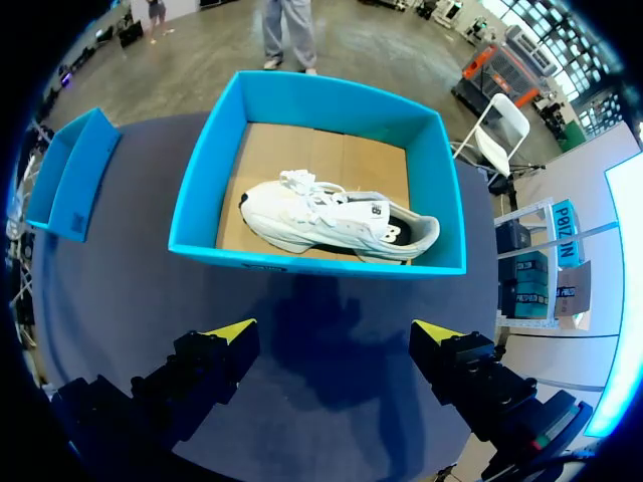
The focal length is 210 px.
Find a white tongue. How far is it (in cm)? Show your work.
Pixel: (374, 213)
Endpoints: (339, 219), (388, 219)
Apparent span = 388 - 339 = 49 px
Actual span ≈ 6.0 cm
Distance from the camera = focal length · actual span / apparent span = 210 · 6.0 / 49 = 25.7 cm
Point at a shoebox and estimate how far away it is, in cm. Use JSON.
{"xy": [358, 136], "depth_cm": 40.8}
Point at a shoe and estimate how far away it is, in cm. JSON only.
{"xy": [297, 213], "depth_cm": 27.1}
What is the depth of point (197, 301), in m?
0.29
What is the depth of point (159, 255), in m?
0.28
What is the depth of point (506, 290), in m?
1.09
